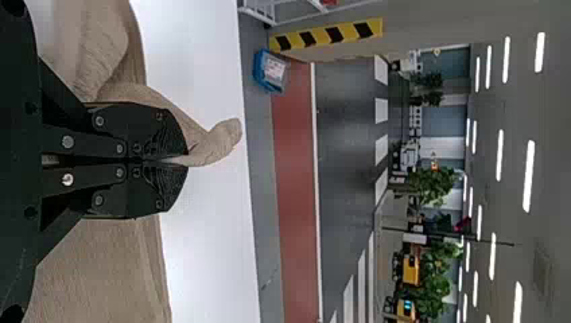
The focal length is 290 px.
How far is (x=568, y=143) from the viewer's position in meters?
3.77

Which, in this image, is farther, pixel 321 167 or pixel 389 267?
pixel 389 267

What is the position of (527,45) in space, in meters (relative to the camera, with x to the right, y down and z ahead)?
(4.635, -2.214, 5.540)

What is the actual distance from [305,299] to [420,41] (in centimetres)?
259.0

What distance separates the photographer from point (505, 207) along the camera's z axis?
661.7cm

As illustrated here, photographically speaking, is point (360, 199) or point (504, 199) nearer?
point (360, 199)

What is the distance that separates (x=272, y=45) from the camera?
213.0 cm

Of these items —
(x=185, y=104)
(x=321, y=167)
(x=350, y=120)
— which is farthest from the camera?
(x=350, y=120)

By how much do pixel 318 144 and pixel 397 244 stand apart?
816.3 centimetres

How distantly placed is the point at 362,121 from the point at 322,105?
2.20 metres

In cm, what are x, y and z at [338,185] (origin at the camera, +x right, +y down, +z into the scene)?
(72.3, 33.9, 398.6)

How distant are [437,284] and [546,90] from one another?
782.7cm

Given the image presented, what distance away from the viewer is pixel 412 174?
357.40 inches

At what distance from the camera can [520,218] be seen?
18.282ft

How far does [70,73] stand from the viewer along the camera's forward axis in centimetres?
24.7

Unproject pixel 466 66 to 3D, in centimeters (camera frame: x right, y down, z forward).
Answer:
(803.4, -416.5, 1283.4)

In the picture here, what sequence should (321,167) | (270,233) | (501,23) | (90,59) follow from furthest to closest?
(321,167) → (270,233) → (501,23) → (90,59)

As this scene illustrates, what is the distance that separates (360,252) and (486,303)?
216.99 inches

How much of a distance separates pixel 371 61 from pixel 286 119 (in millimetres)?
4044

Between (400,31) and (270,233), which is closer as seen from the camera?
(400,31)

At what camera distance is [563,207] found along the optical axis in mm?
3854

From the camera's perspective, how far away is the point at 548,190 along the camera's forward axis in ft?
14.28

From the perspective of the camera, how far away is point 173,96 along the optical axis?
1.144ft
